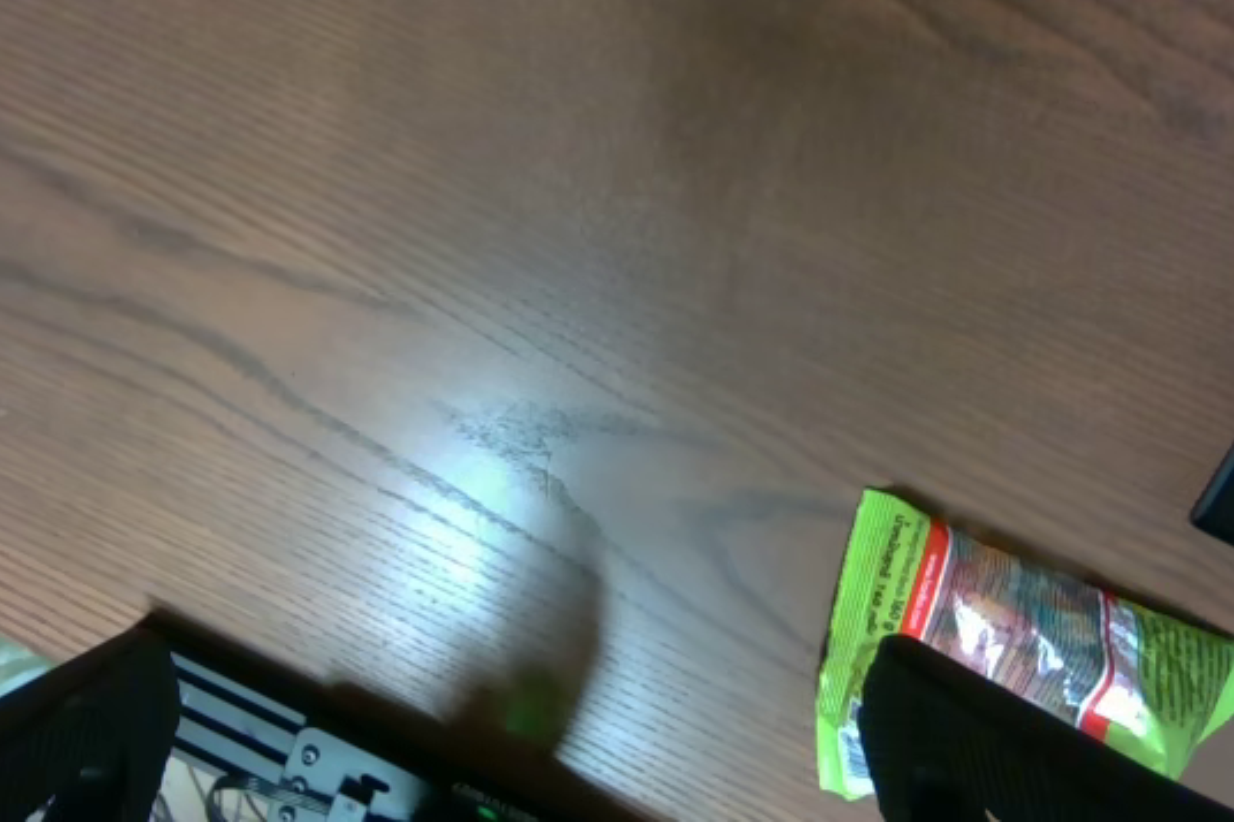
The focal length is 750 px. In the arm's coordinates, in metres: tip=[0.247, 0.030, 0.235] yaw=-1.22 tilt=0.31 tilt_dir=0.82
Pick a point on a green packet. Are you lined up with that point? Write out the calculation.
Green packet: at (1133, 673)
Where the gripper would land: (587, 386)
Gap right in the image ~ 0.219 m
Gap up in the image ~ -0.100 m
Image right, in the arm's axes = (cos(yaw), sin(yaw)) = (cos(-1.22), sin(-1.22)) = (0.344, -0.939)
Image up, in the arm's axes = (-sin(yaw), cos(yaw)) = (0.939, 0.344)
Move = gap right * image right + gap up * image up = 0.219 * (0.344, -0.939) + (-0.100) * (0.939, 0.344) = (-0.019, -0.240) m
New position = tip + move = (0.247, 0.030) + (-0.019, -0.240) = (0.228, -0.210) m
Distance to move = sqrt((-0.019)**2 + (-0.240)**2) = 0.241 m
Lined up (within 0.02 m)? 0.241 >= 0.02, so no
